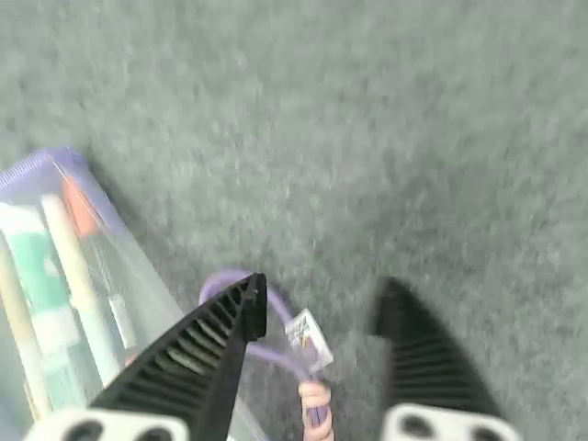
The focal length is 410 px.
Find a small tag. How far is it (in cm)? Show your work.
Location: (305, 335)
Opposite edges: (294, 318), (322, 367)
Size in the image = √((322 - 294)² + (367 - 318)²) = 56 px
True size ≈ 3.1 cm
Distance from the camera = focal length · true size / size in the image = 410 · 3.1 / 56 = 22.7 cm
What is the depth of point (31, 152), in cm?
25.8
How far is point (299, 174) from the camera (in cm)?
25.6
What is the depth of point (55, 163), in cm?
25.7
